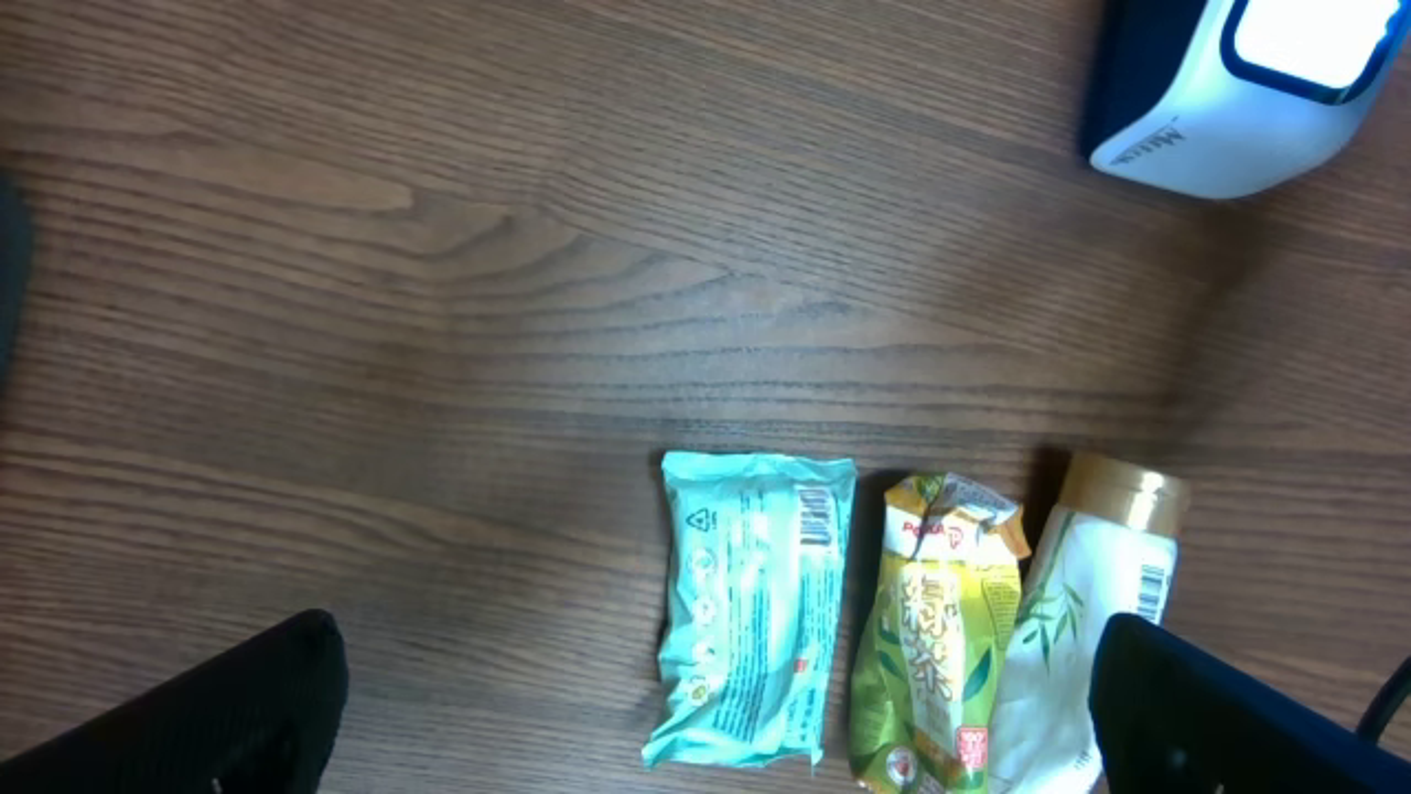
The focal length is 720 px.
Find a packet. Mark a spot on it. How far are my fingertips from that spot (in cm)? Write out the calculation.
Where the fingertips would meet: pixel (702, 653), depth ≈ 9.5 cm
Packet: pixel (761, 506), depth ≈ 28.8 cm
Ahead = object depth − fingertip depth = 28.8 − 9.5 = 19.3 cm
Right of the fingertips ≈ 2.2 cm
Down from the fingertips ≈ 0.9 cm
Distance = √(ahead² + right² + down²) = √(19.3² + 2.2² + 0.9²) = 19.4 cm
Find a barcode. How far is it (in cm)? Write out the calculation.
Location: (816, 499)
Edges: (815, 487), (818, 545)
Size in pixels = √((818 − 815)² + (545 − 487)²) = 58 px
Actual size ≈ 2.3 cm
Distance = focal length × actual size / size in pixels = 720 × 2.3 / 58 = 28.6 cm
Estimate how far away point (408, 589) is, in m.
0.287
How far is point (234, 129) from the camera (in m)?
0.269
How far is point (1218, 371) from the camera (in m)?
0.355
